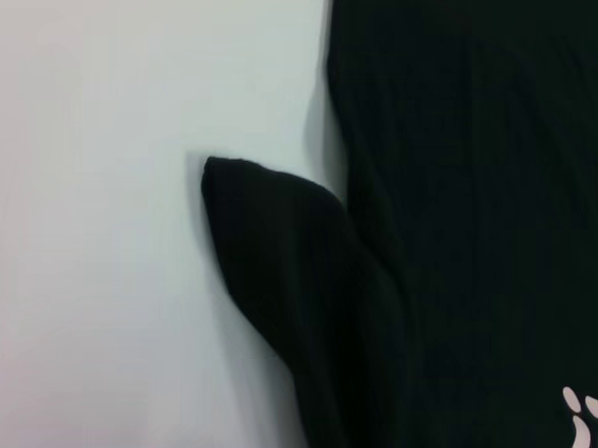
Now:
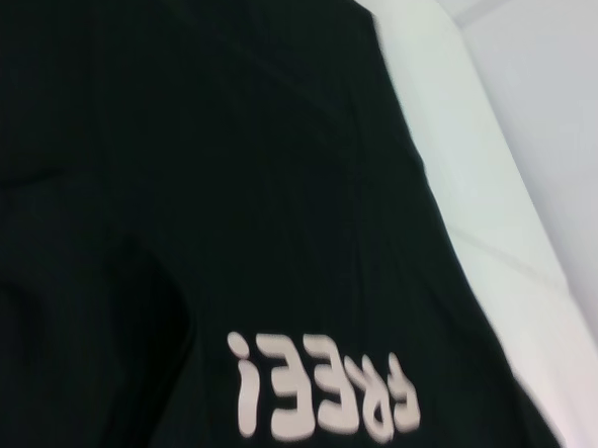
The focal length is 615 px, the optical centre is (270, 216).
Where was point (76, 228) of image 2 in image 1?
[454, 256]
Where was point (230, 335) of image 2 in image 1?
[563, 386]
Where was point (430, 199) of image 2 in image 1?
out of view
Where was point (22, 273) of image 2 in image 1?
[420, 285]
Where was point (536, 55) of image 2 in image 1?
out of view
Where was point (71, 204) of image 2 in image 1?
[451, 236]
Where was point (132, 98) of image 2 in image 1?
[497, 151]
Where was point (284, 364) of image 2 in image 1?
out of view
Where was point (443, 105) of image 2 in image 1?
out of view
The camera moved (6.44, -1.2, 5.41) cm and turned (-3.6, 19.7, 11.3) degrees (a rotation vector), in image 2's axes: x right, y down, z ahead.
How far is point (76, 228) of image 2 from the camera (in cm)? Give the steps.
Same point in image 1: (454, 256)
Lens distortion: small
Without the rotation = (454, 256) rotated by (3.6, -19.7, -11.3) degrees = (239, 201)
Parallax in x = 239 − 76 = 163 px
Pixels from centre = 239 − 270 = -31 px
Depth = (focal length × move right − pixels from centre × move ahead) / parallax = (615 × 6.44 − (-31) × 5.41) / 163 = (3960.6 − (-167.71)) / 163 = 4128.31 / 163 = 25.3 cm
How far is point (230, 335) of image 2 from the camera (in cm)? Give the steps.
Same point in image 1: (563, 386)
Lens distortion: small
Without the rotation = (563, 386) rotated by (3.6, -19.7, -11.3) degrees = (352, 296)
Parallax in x = 352 − 230 = 122 px
Pixels from centre = 352 − 270 = 82 px
Depth = (focal length × move right − pixels from centre × move ahead) / parallax = (615 × 6.44 − 82 × 5.41) / 122 = (3960.6 − 443.62) / 122 = 3516.98 / 122 = 28.8 cm
